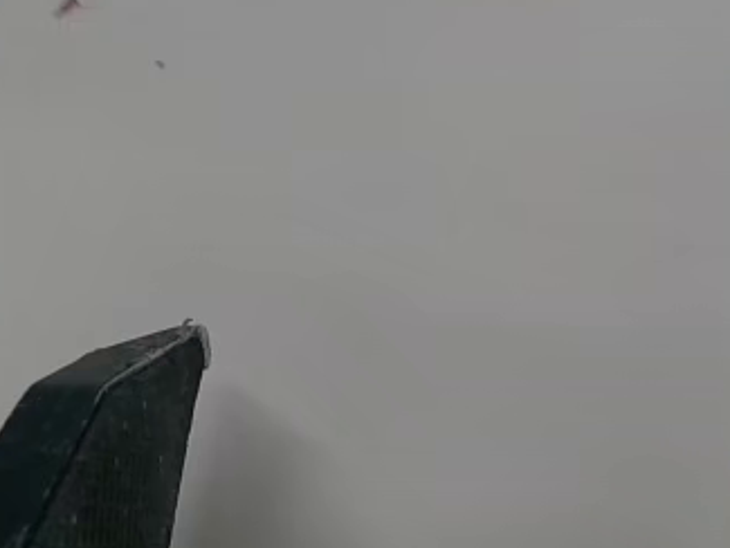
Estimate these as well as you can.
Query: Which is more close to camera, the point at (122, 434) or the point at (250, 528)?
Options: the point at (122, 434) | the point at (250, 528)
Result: the point at (122, 434)
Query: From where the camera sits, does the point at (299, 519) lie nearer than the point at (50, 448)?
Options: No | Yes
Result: No
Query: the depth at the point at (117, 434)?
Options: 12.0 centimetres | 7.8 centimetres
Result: 7.8 centimetres
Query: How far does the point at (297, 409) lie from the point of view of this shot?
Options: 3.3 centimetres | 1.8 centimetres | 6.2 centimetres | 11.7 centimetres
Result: 11.7 centimetres
